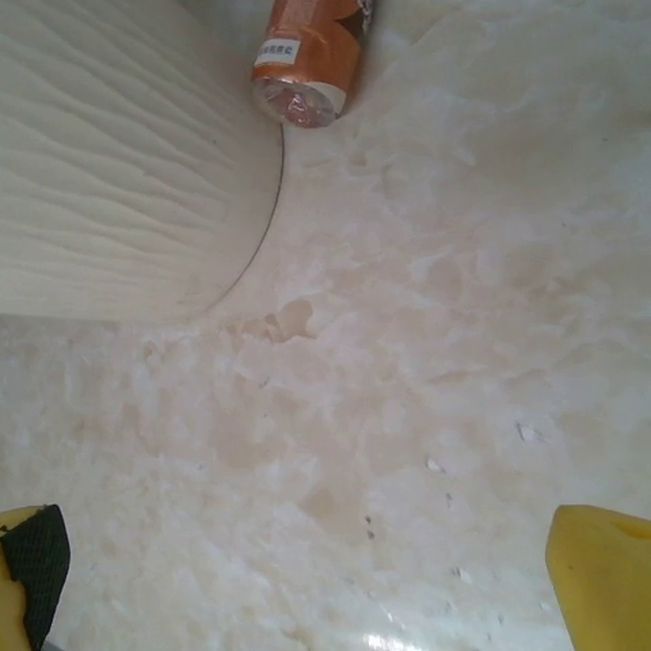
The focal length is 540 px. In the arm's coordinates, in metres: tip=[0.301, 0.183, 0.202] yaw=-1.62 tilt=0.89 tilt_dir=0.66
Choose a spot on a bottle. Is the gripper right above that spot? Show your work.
Bottle: pixel (308, 57)
Spot straight below the gripper: (567, 467)
Gap right in the image ≈ -0.098 m
Gap up in the image ≈ 0.218 m
Image right, in the arm's axes = (cos(yaw), sin(yaw)) = (cos(-1.62), sin(-1.62)) = (-0.049, -0.999)
Image up, in the arm's axes = (-sin(yaw), cos(yaw)) = (0.999, -0.049)
Move = gap right * image right + gap up * image up = -0.098 * (-0.049, -0.999) + 0.218 * (0.999, -0.049) = (0.223, 0.087) m
New position = tip + move = (0.301, 0.183) + (0.223, 0.087) = (0.524, 0.270) m
Length of the move = sqrt(0.223^2 + 0.087^2) = 0.239 m
Lined up (within 0.02 m)? 0.239 >= 0.02, so no
